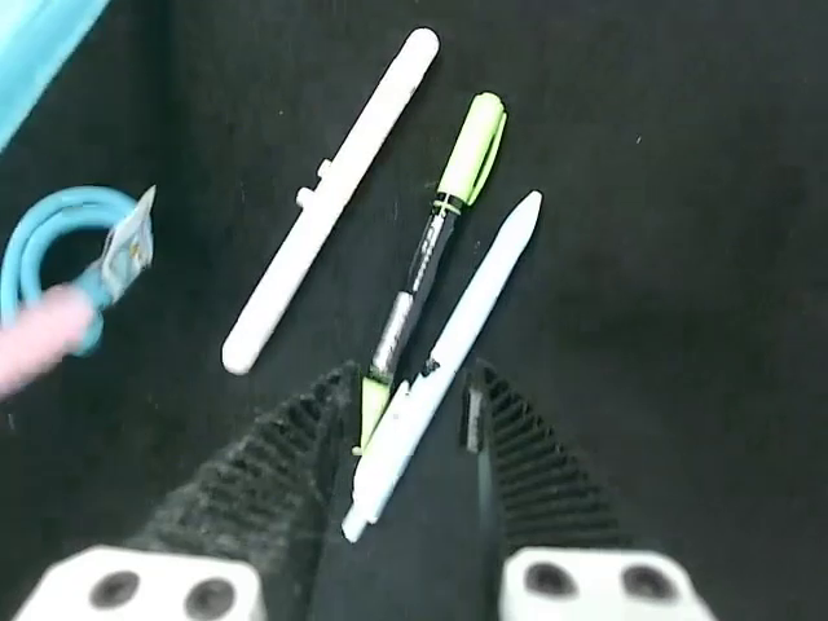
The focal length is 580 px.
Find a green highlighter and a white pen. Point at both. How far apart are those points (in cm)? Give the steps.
Green highlighter: pixel (463, 177), depth: about 21.6 cm
White pen: pixel (412, 408), depth: about 21.7 cm
Gap across the image: about 8.7 cm
Depth gap = 21.7 - 21.6 = 0.1 cm
Distance = sqrt(gap across the image^2 + depth gap^2) = sqrt(8.7^2 + 0.1^2) = 8.7 cm
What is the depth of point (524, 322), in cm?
22.8
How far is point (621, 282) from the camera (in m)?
0.230
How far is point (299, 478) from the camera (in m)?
0.097
